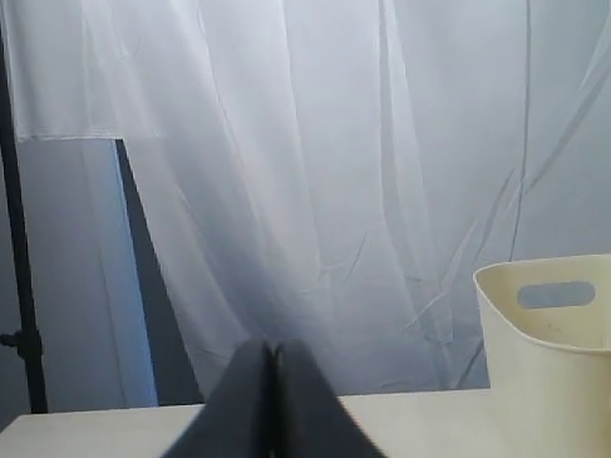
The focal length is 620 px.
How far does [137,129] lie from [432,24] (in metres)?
0.439

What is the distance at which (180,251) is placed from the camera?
957mm

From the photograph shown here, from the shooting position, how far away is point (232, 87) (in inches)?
32.28

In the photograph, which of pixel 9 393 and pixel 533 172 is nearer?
pixel 533 172

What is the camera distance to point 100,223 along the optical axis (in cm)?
102.2

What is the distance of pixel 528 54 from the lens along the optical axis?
2.493 ft

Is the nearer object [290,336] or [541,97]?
[541,97]

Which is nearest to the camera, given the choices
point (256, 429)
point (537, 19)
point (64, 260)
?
point (256, 429)

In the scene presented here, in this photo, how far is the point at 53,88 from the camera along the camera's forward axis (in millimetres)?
886

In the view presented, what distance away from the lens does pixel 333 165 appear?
820 mm

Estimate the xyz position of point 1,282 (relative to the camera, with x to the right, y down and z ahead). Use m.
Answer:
(-0.538, 0.096, 1.072)

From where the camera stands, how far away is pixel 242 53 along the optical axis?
2.645 feet

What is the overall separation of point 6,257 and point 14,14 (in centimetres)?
42.5

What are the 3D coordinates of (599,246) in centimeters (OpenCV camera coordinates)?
(36.5, 2.2, 80.3)

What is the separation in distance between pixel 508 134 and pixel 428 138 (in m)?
0.095

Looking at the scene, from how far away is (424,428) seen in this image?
0.633 metres

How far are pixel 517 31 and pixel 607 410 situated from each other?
19.05 inches

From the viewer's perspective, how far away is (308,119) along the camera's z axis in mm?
811

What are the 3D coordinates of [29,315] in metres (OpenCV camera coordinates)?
(-0.373, 0.117, 0.821)

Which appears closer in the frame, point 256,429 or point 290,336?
point 256,429

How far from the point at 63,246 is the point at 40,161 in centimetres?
15.1

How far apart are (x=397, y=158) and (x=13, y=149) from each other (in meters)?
0.511

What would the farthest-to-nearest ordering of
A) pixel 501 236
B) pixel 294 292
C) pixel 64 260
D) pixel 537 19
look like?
pixel 64 260, pixel 294 292, pixel 501 236, pixel 537 19
